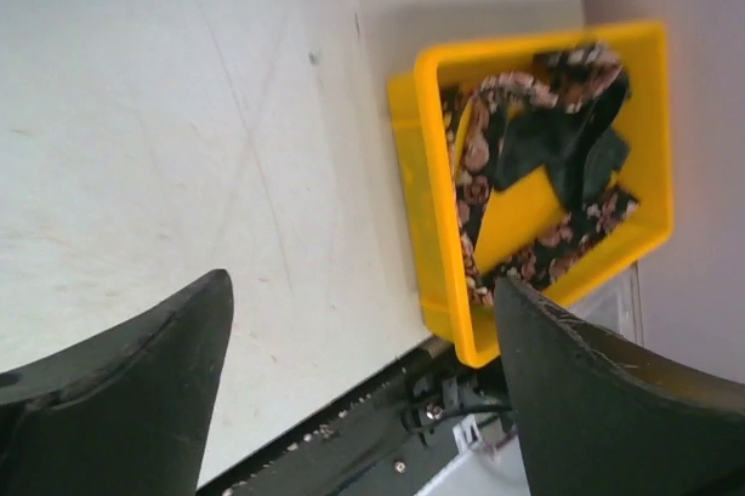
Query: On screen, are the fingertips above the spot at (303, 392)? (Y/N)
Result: Y
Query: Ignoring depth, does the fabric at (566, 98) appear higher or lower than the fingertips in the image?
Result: Higher
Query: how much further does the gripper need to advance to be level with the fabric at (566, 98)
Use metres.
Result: About 0.312m
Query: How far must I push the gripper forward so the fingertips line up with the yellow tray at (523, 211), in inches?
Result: About 10.6in
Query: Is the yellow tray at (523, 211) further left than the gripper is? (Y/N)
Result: N
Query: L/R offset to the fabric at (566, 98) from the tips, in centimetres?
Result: 18.2cm to the right
